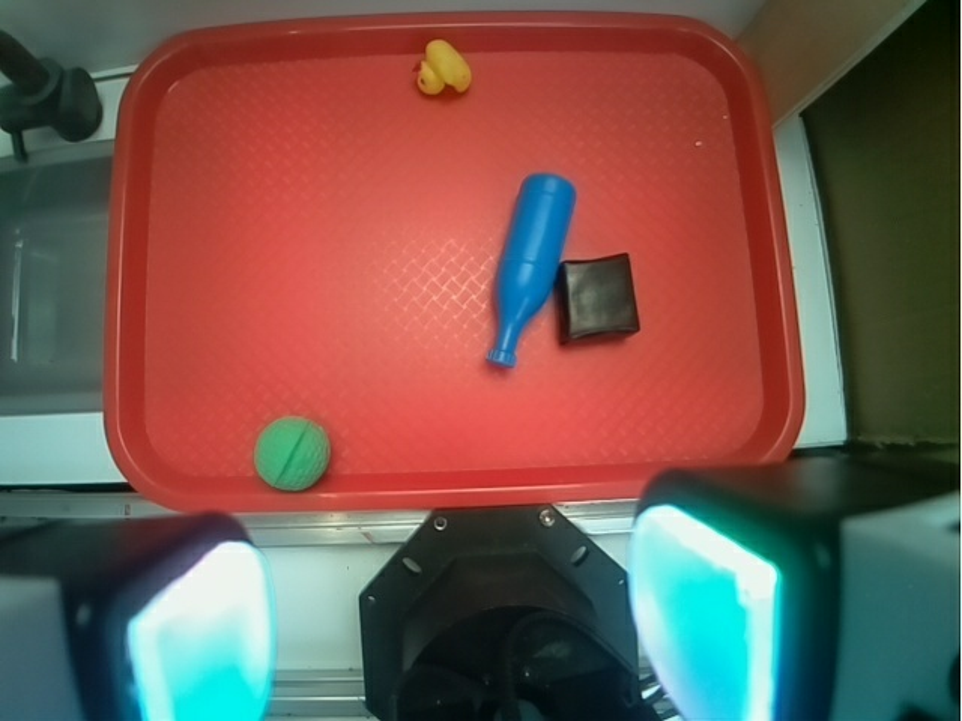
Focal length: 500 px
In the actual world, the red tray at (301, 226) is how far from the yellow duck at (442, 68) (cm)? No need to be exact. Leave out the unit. 13
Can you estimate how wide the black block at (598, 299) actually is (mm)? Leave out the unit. 44
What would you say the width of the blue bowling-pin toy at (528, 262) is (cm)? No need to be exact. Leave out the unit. 3
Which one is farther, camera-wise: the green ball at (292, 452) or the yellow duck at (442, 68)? yellow duck
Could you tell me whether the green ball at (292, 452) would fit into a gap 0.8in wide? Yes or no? no
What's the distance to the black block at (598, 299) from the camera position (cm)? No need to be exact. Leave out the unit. 28
